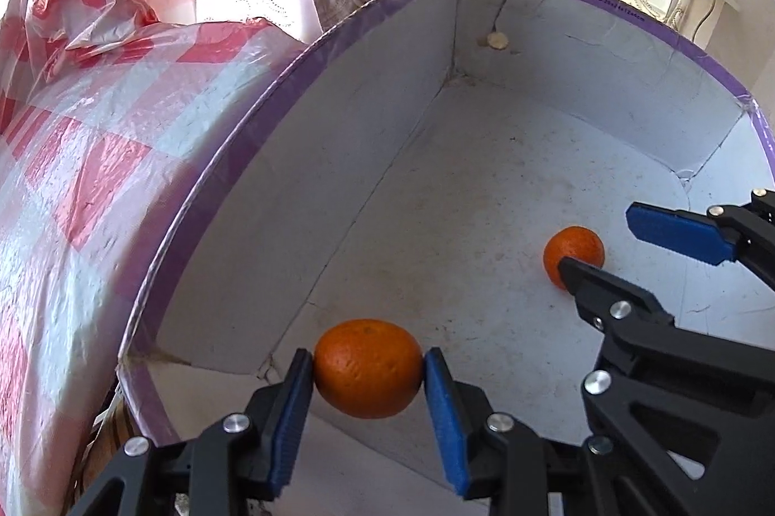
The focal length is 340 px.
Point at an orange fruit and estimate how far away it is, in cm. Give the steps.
Location: (369, 363)
Edges: (367, 319), (367, 418)
Size in the image = 418 - 319 = 99 px
True size: about 3.4 cm
Depth = focal length * true size / size in the image = 340 * 3.4 / 99 = 11.7 cm
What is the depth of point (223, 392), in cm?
12.9
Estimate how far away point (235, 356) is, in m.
0.15
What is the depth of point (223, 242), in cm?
11.9
